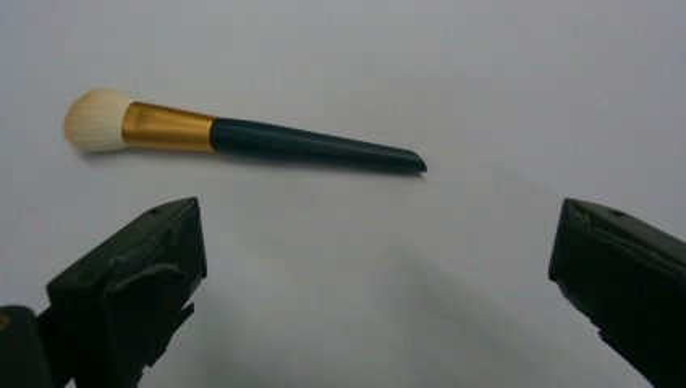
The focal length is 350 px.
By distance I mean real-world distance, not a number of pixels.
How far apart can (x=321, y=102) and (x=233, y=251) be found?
0.09 metres

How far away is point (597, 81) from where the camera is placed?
174 mm

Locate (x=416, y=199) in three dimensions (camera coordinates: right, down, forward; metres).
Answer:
(0.033, 0.003, 0.159)

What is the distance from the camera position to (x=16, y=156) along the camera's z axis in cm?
18.7

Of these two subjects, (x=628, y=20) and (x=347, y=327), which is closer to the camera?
(x=347, y=327)

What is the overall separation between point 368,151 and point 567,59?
120 mm

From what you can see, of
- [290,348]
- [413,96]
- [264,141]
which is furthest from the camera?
[413,96]

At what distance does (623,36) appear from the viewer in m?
0.18

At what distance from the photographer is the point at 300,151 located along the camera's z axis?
0.521 ft

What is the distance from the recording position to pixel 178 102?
19.3 centimetres

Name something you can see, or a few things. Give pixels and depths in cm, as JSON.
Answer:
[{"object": "brush", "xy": [243, 136], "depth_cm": 16.0}, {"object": "gold ferrule", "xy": [169, 126], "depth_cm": 16.5}]

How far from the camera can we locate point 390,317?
0.14 m

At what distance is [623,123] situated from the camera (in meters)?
0.16

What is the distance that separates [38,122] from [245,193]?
0.13 m

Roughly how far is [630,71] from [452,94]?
0.292 feet

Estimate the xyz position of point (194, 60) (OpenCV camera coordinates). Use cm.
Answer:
(-8.6, -7.8, 20.4)

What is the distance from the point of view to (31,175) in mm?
182

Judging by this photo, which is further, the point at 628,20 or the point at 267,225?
the point at 628,20
